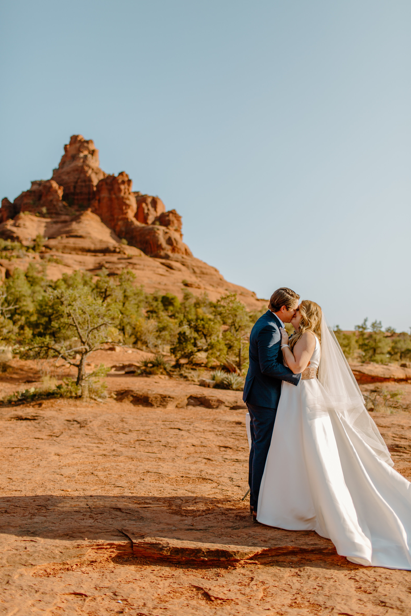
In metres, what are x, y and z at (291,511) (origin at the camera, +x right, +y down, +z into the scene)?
(0.78, 1.85, 3.53)

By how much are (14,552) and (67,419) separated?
6207mm

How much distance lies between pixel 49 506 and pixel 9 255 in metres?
63.8

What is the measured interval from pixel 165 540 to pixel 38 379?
13.8m

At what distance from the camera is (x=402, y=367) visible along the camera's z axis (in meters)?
19.3

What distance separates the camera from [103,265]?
215ft

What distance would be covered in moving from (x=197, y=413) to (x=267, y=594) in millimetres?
7639

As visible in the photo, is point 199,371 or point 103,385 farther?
point 199,371

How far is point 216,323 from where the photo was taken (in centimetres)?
1766

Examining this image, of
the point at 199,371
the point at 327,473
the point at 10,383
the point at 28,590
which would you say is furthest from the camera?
the point at 199,371

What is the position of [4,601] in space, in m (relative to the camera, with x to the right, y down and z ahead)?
(-1.23, 1.80, 2.39)

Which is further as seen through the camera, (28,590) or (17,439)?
(17,439)

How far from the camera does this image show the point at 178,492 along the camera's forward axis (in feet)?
15.7

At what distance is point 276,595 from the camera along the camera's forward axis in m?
2.57

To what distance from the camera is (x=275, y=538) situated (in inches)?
129

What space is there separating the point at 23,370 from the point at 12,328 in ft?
11.8

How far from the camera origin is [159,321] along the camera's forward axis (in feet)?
89.7

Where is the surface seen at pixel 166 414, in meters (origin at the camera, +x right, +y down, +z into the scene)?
(-0.99, 2.74, 9.99)

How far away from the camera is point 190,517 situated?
3912mm

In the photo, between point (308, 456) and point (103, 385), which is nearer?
point (308, 456)

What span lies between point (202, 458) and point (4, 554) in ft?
12.5

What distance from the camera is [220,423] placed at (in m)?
8.95

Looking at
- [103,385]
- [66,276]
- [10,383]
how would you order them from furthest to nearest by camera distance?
[66,276] > [10,383] > [103,385]
